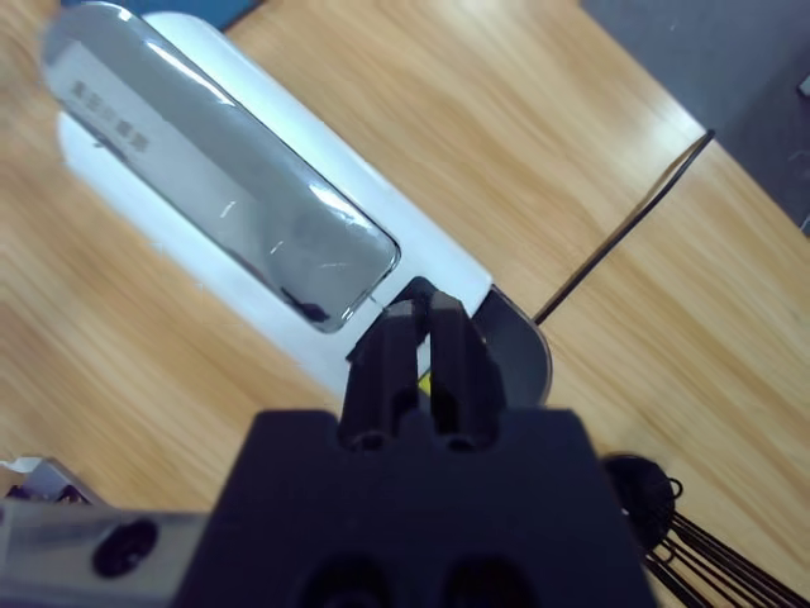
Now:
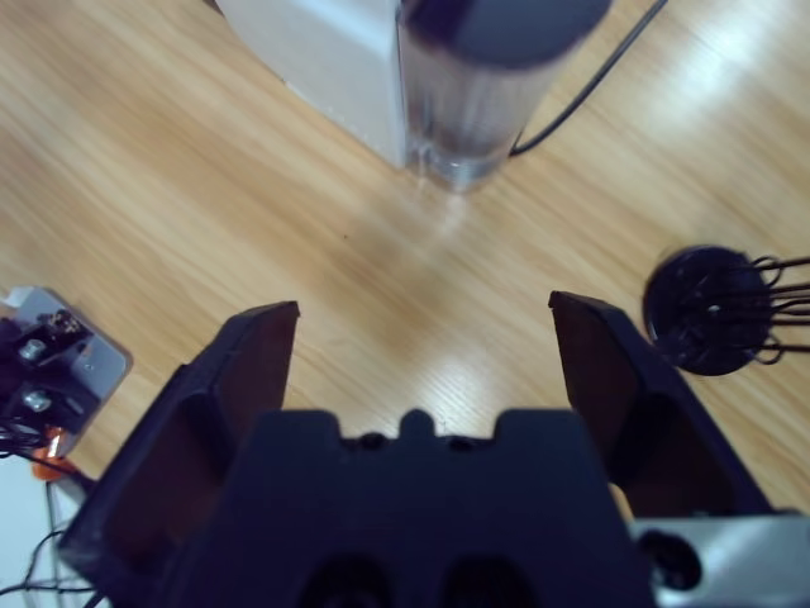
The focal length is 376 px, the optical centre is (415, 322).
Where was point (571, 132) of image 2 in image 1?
hidden
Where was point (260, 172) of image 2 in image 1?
[251, 370]
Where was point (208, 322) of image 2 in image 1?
[197, 499]
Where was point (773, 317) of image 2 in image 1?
[671, 521]
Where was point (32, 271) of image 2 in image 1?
[37, 441]
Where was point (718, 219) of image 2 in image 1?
[638, 431]
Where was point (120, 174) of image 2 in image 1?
[122, 361]
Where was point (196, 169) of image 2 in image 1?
[193, 362]
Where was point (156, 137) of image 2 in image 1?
[157, 330]
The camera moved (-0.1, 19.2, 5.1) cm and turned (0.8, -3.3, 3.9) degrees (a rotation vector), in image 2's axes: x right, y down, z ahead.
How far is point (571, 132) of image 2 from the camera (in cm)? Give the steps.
Same point in image 1: hidden, so can't triangulate
Estimated depth ~ 32.4 cm
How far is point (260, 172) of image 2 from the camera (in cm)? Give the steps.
Same point in image 1: (251, 370)
Lens distortion: small
With the camera's turn undone = (251, 370) rotated by (-0.8, 3.3, -3.9) degrees = (280, 384)
Parallax in y = 384 - 172 = 212 px
Pixels from centre = 384 - 322 = 62 px
Depth = (focal length * move down - pixels from centre * move ahead) / parallax = (376 * 19.2 - 62 * 5.1) / 212 = (7219.2 - 316.2) / 212 = 6903 / 212 = 32.6 cm
